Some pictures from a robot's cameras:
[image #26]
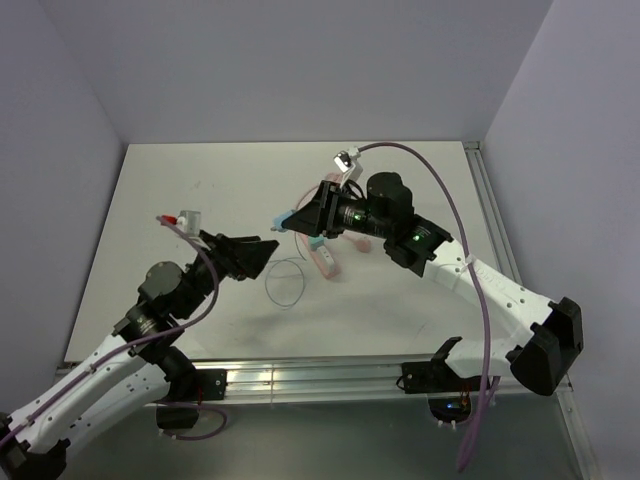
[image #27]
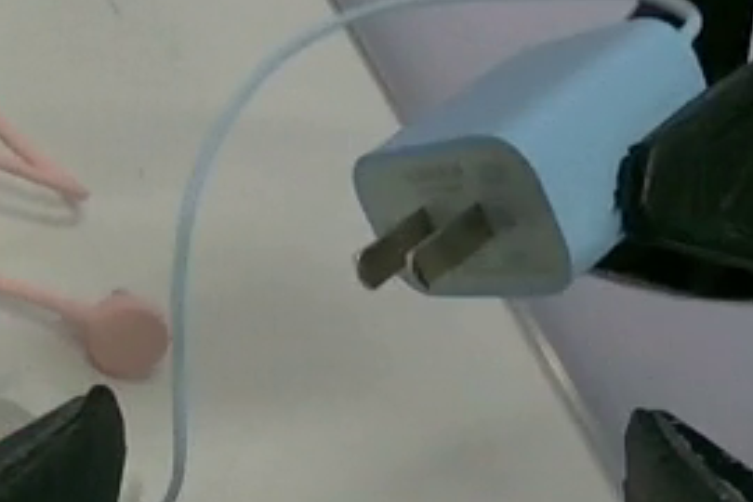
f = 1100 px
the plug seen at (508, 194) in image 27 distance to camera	16cm
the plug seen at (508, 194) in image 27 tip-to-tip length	6cm
